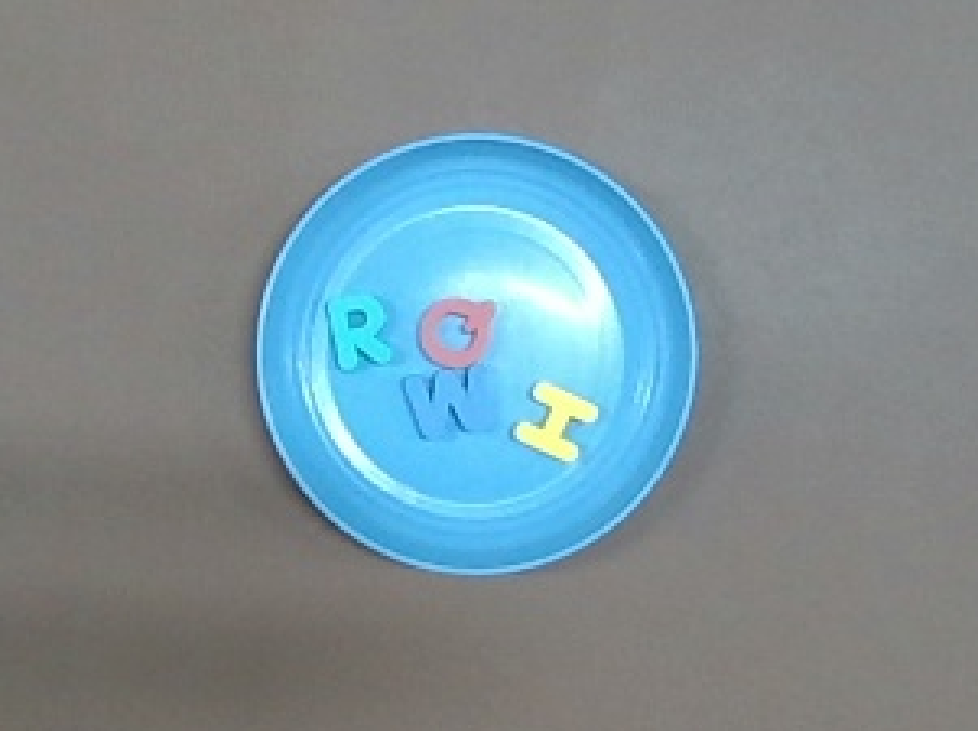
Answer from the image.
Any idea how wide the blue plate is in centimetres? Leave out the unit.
19.9
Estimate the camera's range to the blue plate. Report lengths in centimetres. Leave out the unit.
58.4
